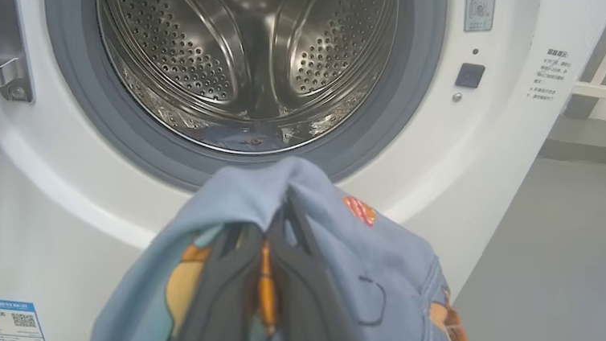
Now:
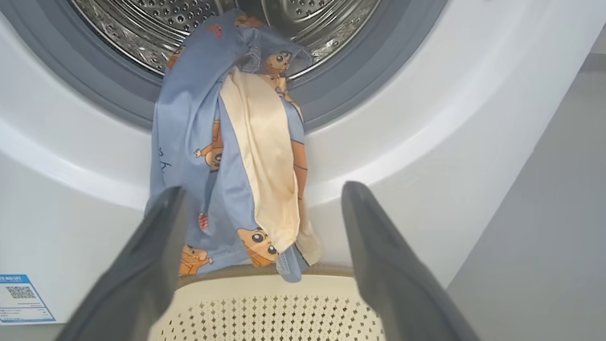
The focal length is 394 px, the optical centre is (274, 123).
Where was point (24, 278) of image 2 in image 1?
[30, 307]
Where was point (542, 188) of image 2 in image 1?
[521, 270]
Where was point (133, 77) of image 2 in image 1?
[152, 132]
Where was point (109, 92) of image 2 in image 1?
[138, 149]
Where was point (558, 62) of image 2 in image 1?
[513, 157]
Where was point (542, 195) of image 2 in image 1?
[521, 277]
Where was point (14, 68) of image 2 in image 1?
[64, 122]
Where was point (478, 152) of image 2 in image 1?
[448, 228]
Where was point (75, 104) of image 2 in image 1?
[107, 156]
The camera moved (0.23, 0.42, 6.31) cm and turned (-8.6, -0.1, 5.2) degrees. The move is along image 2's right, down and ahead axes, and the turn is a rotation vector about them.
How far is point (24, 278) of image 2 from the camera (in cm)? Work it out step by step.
In image 1: (30, 307)
Lens distortion: small
Corrected for the turn = (30, 307) rotated by (8.6, 0.1, -5.2) degrees = (59, 259)
Disparity in x = 59 - 24 = 35 px
Pixels from centre = 59 - 274 = -215 px
Depth = (focal length * move right - pixels from centre * move ahead) / disparity = (394 * 0.23 - (-215) * 6.31) / 35 = (90.62 - (-1356.65)) / 35 = 1447.27 / 35 = 41.4 cm
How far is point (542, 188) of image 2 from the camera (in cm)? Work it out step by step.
In image 1: (521, 270)
Lens distortion: small
Corrected for the turn = (521, 270) rotated by (8.6, 0.1, -5.2) degrees = (522, 184)
Disparity in x = 522 - 542 = -20 px
Pixels from centre = 522 - 274 = 248 px
Depth = (focal length * move right - pixels from centre * move ahead) / disparity = (394 * 0.23 - 248 * 6.31) / (-20) = (90.62 - 1564.88) / (-20) = -1474.26 / (-20) = 73.7 cm
